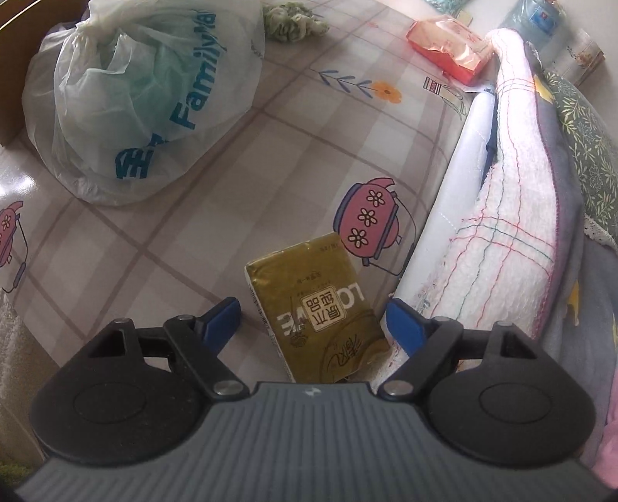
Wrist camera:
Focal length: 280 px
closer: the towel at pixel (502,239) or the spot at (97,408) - The spot at (97,408)
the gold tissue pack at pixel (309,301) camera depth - 138 millimetres
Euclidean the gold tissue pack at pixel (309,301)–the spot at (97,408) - 108 millimetres
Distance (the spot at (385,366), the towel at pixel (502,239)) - 107 millimetres
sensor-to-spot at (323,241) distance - 152 millimetres
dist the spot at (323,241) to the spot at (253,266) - 39 millimetres
